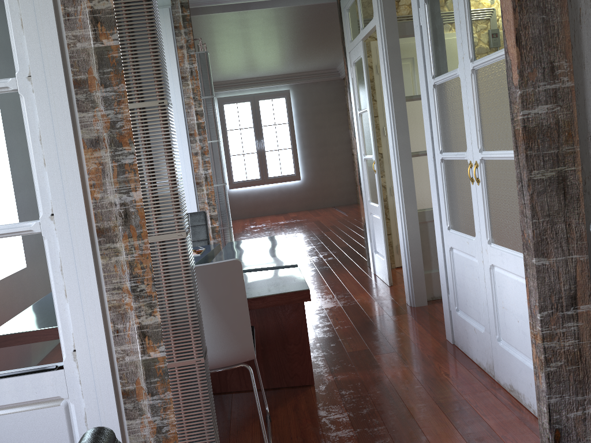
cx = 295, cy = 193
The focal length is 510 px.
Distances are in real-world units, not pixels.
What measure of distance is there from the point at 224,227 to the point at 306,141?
22.5ft

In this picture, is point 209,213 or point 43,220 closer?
point 43,220

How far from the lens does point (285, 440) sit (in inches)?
91.4

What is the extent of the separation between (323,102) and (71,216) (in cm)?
1003

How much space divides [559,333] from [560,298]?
113 mm

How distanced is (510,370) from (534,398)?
20 centimetres

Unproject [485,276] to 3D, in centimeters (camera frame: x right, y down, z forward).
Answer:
(96, 42, 258)

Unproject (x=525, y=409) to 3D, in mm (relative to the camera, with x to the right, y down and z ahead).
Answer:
(1049, 990, 2332)

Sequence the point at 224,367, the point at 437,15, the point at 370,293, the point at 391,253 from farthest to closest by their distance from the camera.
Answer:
the point at 391,253 > the point at 370,293 > the point at 437,15 > the point at 224,367

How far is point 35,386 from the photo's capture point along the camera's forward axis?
158 cm

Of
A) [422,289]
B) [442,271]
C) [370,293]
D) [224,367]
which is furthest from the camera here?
[370,293]

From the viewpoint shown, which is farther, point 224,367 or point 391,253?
point 391,253

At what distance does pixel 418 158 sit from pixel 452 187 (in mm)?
1113

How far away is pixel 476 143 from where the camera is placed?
2.49 m

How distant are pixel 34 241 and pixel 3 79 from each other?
49 centimetres

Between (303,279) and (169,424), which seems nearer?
(169,424)

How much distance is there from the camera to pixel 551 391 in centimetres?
162

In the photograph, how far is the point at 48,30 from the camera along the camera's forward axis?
150cm

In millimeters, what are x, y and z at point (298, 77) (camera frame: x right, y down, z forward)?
(69, -2516, 11085)

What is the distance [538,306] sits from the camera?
5.25 ft

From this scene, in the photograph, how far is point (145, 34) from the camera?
1508 millimetres

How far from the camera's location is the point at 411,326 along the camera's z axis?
354 cm

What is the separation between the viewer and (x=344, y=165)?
1142cm
